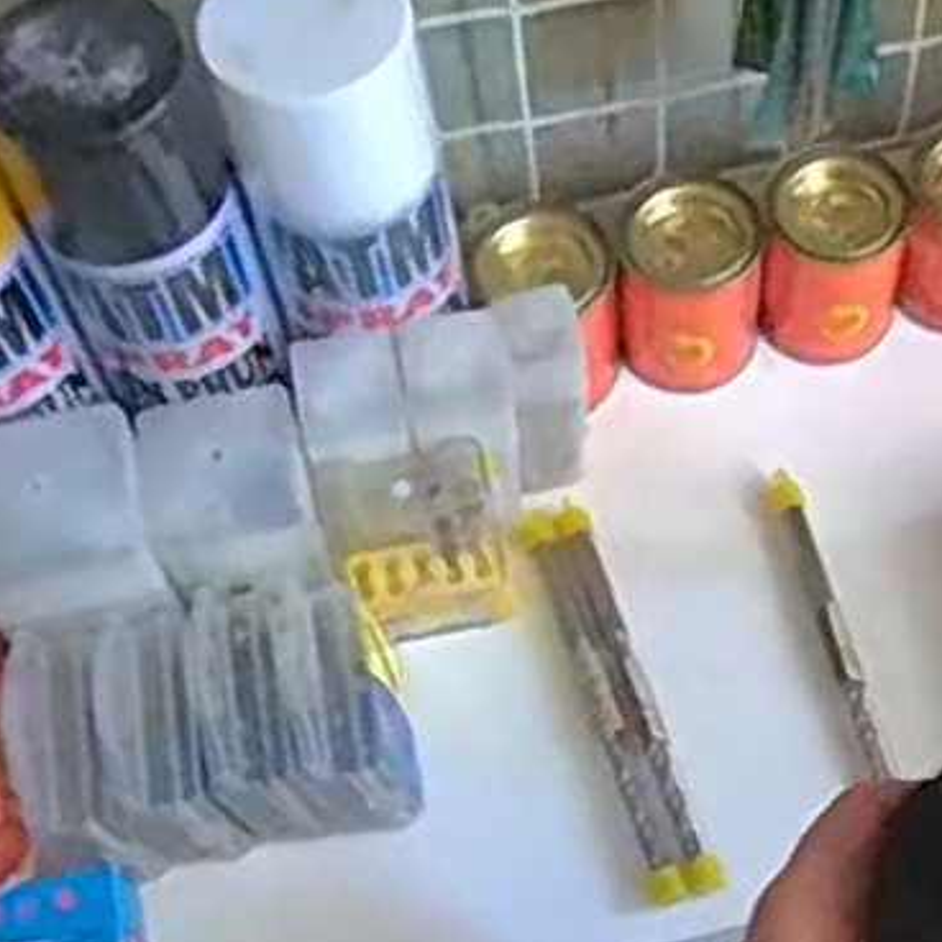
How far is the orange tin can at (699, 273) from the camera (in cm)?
64.5
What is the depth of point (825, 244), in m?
0.626
